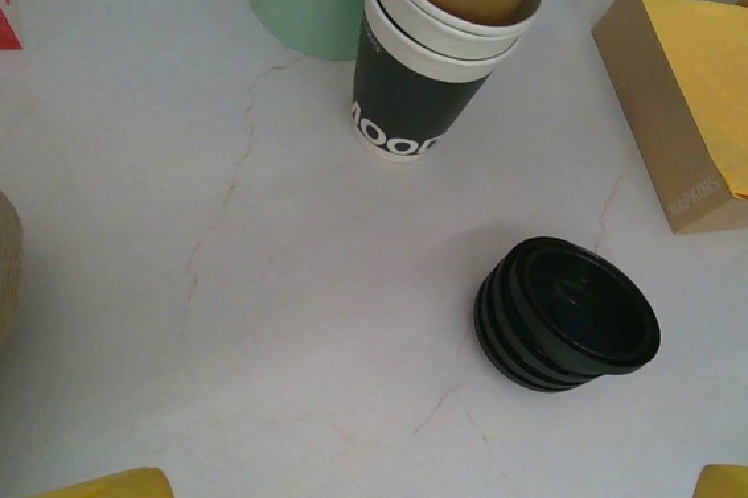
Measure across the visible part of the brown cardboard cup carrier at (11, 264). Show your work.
Physical span ≈ 5.2 cm
Opposite edges: (11, 204), (11, 324)
Span in pixels = 324 - 204 = 120 px
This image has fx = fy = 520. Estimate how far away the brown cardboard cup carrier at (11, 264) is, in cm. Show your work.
Depth = focal length · physical span / span in pixels = 520 · 5.2 / 120 = 22.5 cm
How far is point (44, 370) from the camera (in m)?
0.251
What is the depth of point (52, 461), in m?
0.240
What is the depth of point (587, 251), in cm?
31.9
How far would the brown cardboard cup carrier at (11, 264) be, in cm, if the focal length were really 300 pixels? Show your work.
Depth = focal length · physical span / span in pixels = 300 · 5.2 / 120 = 13.0 cm
